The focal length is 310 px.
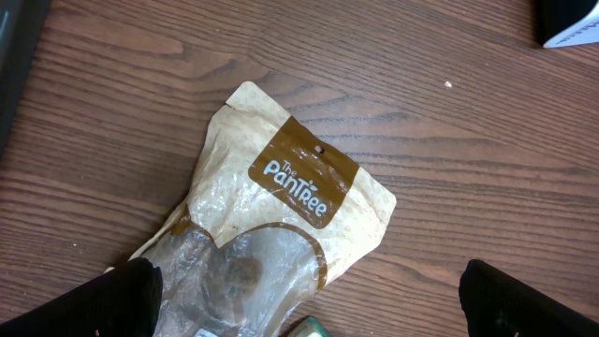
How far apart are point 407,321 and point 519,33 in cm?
27.2

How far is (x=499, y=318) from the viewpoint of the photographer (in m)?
0.08

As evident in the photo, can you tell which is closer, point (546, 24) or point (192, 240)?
point (192, 240)

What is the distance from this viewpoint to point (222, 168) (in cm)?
20.0

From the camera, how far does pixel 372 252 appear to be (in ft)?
0.83

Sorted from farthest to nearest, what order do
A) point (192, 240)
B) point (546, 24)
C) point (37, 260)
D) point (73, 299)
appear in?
point (546, 24), point (37, 260), point (192, 240), point (73, 299)

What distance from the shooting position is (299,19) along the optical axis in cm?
23.8

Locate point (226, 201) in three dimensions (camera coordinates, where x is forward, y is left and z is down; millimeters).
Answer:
(199, 49, 21)

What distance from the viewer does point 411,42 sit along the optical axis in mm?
252

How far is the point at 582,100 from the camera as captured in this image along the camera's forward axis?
0.28 metres

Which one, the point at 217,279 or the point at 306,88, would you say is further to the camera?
the point at 306,88

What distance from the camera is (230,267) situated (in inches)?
8.09

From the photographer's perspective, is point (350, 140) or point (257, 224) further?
point (350, 140)

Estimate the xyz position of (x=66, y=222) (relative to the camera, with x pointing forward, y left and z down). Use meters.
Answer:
(0.219, 0.170, 0.039)

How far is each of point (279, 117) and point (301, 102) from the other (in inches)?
0.93

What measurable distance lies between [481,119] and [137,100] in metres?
0.28

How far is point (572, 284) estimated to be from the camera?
0.934 feet

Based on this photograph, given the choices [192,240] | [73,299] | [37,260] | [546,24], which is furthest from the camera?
[546,24]

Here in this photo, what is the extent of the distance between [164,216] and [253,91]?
0.12 m

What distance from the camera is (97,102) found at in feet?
0.72

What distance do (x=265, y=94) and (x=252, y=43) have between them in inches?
1.57

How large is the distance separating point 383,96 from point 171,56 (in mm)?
168

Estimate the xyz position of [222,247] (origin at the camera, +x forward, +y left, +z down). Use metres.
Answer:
(0.202, 0.052, 0.052)
